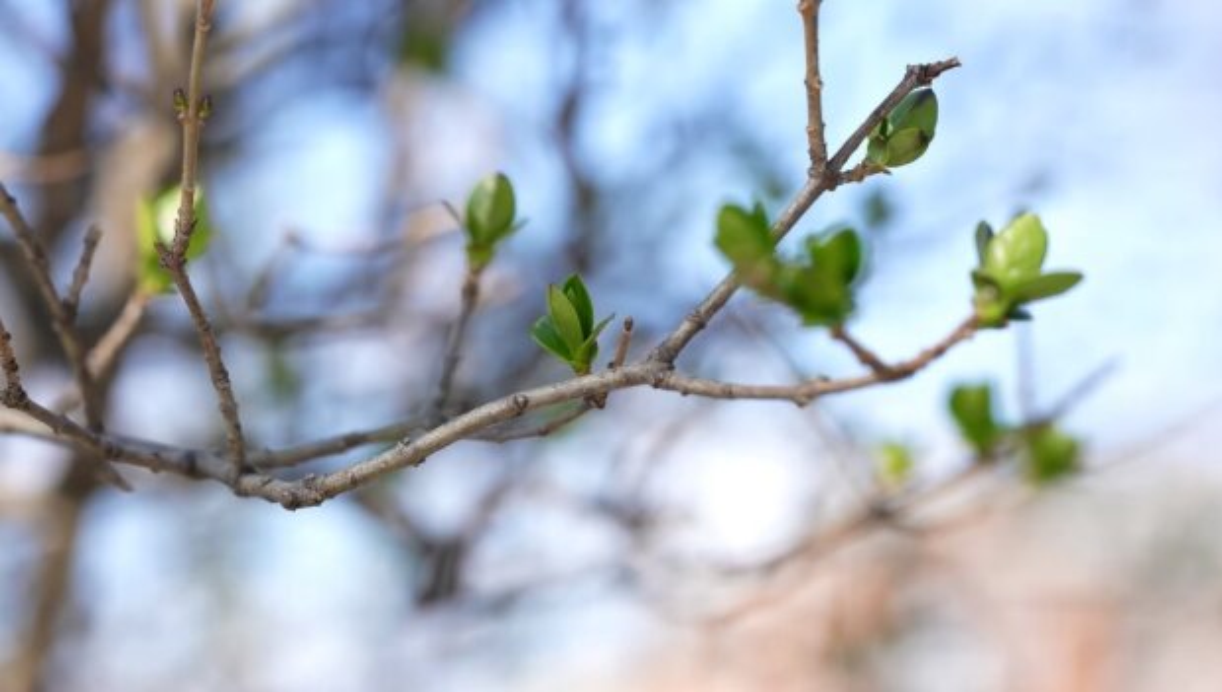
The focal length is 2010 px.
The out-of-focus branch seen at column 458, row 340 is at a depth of 48.7 cm.
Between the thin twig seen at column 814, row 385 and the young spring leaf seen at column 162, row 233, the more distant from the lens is the young spring leaf.
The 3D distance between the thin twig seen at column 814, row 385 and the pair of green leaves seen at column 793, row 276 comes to 2.0 cm.
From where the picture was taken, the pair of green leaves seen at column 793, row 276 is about 36.2 cm away.
